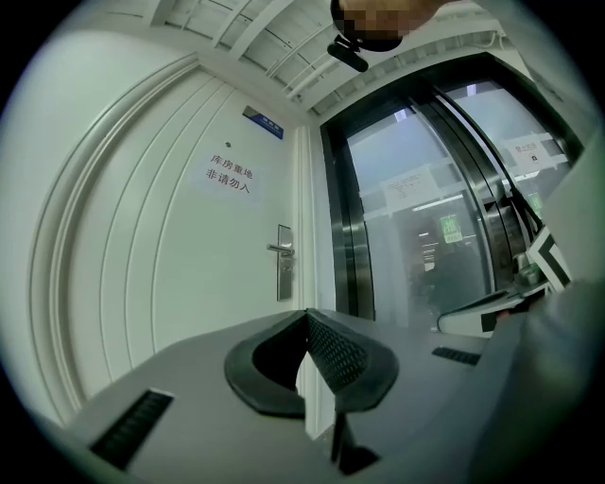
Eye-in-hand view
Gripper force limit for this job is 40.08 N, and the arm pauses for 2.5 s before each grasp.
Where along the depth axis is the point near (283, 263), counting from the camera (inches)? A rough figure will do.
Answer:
about 24 inches
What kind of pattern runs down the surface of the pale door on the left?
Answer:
It has thin curved-looking grooves running down its surface.
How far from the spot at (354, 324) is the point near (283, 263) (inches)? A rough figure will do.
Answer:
about 21 inches
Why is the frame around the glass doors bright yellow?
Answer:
The frame around the glass doors is not yellow; it is dark, close to black.
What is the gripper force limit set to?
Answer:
40.08 N
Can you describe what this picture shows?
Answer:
A fisheye view from a gripper camera shows a white door with a Chinese notice beside dark-framed glass doors, with dark gripper jaws in the foreground and exposed white ceiling beams above.
